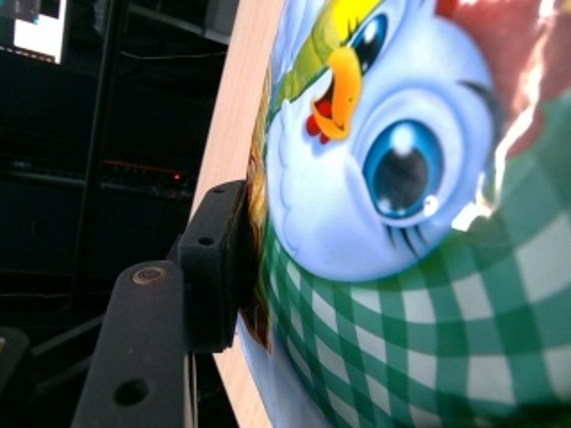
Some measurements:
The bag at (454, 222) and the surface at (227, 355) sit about 0.38 metres from each other.
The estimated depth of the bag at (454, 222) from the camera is 0.05 metres.
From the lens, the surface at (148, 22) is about 1.56 metres away.
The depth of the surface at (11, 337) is 0.07 metres.
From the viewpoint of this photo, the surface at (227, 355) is 0.39 metres away.
